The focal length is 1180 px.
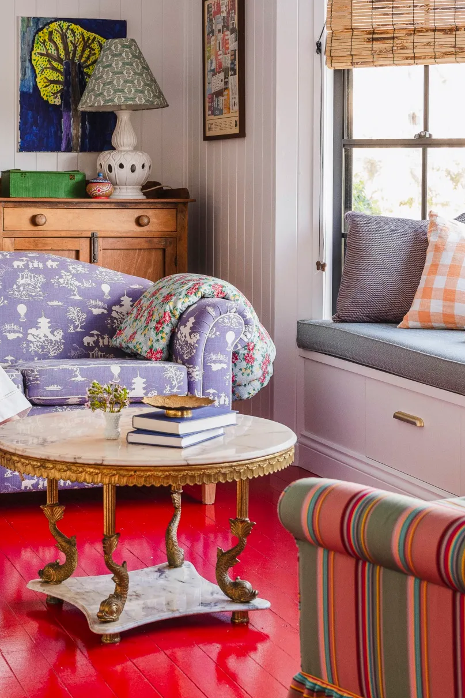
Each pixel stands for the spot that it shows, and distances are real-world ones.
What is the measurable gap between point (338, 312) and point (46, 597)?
6.61 feet

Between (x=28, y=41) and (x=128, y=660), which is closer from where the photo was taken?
(x=128, y=660)

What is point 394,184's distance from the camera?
4.98 m

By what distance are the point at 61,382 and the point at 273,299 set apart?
121 cm

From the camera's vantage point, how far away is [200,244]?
5874 mm

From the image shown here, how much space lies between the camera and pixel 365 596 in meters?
2.25

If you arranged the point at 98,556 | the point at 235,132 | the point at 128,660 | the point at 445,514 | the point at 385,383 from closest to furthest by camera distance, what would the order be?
the point at 445,514
the point at 128,660
the point at 98,556
the point at 385,383
the point at 235,132

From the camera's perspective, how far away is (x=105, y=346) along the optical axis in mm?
4795

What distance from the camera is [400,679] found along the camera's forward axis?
2.21m

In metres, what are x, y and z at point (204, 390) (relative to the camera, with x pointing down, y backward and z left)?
(0.15, -4.41, 0.11)

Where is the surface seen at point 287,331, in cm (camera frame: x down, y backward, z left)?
(-7, -506, -23)

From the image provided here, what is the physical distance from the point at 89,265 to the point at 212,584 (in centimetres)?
198

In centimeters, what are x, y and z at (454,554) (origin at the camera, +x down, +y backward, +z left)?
(34, -204, -37)

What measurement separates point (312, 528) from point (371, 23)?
3087 mm

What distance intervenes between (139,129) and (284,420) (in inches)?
69.1

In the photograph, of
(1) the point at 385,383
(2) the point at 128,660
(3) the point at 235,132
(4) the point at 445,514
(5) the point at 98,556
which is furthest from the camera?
(3) the point at 235,132

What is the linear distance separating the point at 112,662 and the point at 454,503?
38.1 inches

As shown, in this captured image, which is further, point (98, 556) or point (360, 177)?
point (360, 177)

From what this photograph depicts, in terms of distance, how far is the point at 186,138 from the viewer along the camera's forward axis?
5.94 metres

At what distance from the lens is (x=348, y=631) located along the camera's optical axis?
229cm

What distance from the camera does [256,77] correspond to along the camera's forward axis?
202 inches

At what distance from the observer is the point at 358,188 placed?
506cm

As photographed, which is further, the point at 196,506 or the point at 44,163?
the point at 44,163
